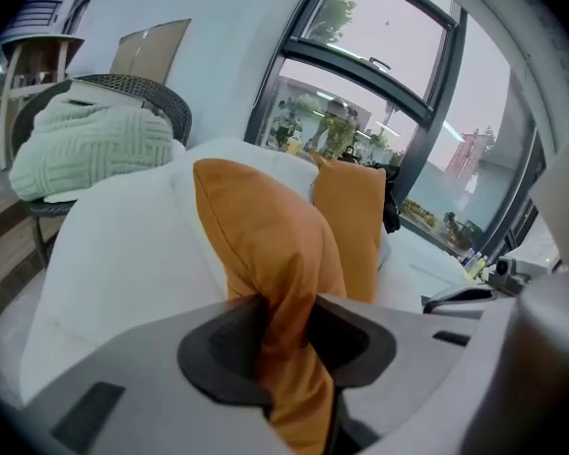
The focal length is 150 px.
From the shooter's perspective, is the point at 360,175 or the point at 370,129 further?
the point at 370,129

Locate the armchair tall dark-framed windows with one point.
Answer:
(385,84)

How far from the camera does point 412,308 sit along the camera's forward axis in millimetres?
312

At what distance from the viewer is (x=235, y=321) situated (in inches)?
2.80

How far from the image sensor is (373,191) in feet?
0.959

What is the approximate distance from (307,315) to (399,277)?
448 millimetres

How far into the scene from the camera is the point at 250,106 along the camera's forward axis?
58.4cm

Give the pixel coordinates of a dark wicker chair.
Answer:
[158,97]

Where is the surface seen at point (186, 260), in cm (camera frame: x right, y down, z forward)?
(-16.0, 5.5, 21.6)

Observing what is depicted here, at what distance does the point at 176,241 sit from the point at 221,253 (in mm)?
157

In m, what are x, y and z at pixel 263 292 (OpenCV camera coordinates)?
(-0.015, 0.046, 0.099)

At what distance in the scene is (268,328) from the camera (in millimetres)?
99

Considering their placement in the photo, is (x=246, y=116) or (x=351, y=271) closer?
(x=351, y=271)

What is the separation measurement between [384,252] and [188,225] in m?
0.537

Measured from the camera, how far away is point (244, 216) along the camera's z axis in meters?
0.101

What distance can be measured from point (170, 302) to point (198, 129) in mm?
603

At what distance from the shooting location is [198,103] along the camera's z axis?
1.384ft

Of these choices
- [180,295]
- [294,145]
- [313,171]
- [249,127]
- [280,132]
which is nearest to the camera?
[180,295]

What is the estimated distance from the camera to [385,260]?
1.422 ft
